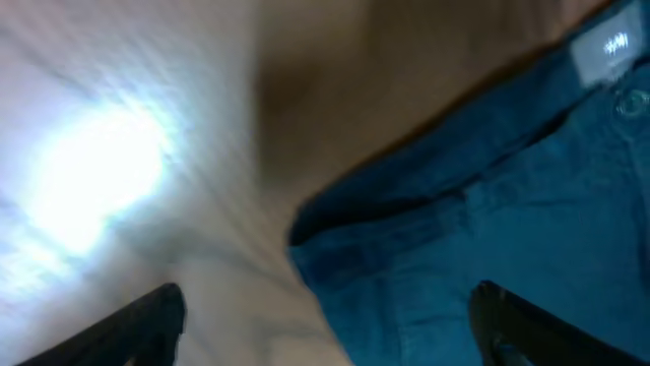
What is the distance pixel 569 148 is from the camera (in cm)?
20.8

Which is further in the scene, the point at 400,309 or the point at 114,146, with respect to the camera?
the point at 400,309

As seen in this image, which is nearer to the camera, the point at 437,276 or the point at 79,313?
the point at 79,313

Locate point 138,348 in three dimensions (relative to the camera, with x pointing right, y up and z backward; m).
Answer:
(-0.043, -0.037, -0.074)

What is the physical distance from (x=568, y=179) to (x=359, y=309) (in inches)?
6.48

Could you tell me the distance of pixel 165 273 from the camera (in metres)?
0.184

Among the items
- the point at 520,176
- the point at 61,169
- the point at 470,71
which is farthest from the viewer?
the point at 520,176

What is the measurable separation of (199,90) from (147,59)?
0.024 meters

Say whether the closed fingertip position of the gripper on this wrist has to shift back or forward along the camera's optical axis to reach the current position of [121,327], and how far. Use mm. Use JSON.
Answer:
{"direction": "back", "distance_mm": 29}

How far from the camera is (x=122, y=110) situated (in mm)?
150

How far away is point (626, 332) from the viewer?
0.300 metres

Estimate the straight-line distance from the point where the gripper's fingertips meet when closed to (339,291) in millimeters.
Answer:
122

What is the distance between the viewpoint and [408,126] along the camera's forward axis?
0.182 meters

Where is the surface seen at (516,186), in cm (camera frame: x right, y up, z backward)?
(12.2, -0.2, -21.2)

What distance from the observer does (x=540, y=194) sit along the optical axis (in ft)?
0.717

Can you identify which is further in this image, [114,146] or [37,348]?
[37,348]

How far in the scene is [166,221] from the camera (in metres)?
0.173

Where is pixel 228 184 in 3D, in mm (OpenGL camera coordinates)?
(-52, 0, -173)

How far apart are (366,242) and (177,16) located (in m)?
0.153

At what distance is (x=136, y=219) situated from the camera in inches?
6.66

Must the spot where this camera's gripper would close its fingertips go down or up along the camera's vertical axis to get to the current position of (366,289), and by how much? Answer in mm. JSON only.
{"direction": "down", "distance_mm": 35}

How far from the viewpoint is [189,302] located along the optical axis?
19.4cm

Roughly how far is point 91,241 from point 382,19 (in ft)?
0.605

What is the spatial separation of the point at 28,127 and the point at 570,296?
37.0cm

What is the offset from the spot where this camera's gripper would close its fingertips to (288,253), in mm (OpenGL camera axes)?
(-22, -7, -100)

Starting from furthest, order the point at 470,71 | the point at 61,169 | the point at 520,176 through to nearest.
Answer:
1. the point at 520,176
2. the point at 470,71
3. the point at 61,169
